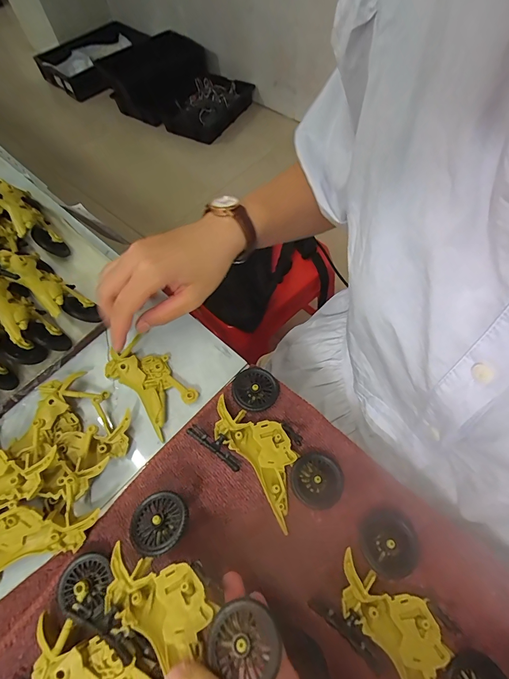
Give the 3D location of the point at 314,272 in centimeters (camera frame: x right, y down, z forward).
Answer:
(12.9, -14.2, 74.4)

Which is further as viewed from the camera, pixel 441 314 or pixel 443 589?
pixel 443 589

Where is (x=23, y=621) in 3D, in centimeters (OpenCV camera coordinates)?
(-15.1, 18.4, 22.8)

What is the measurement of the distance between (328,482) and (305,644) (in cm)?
9.5

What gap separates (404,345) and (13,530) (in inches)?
11.53

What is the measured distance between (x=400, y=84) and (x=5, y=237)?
0.376m

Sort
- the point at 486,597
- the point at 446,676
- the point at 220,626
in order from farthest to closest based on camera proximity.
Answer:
1. the point at 486,597
2. the point at 446,676
3. the point at 220,626

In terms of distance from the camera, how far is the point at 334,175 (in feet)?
1.039

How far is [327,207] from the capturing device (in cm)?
32.2

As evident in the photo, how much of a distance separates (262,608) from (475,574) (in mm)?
151

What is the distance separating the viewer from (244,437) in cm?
27.1

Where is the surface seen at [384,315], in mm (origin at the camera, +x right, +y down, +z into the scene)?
(88, -16, 238)

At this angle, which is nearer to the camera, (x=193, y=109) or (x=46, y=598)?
(x=46, y=598)

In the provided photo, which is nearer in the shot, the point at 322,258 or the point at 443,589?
the point at 443,589

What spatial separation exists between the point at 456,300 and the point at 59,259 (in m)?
0.376

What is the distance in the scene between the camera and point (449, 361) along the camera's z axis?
0.209 metres

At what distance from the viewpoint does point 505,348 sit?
7.18 inches

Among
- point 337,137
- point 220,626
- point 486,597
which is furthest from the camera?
point 337,137

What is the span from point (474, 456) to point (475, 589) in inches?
3.35

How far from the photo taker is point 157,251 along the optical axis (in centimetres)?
27.0

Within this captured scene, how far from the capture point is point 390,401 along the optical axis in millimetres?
295

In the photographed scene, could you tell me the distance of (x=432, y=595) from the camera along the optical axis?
0.743 ft

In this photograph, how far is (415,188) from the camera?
19.2 cm
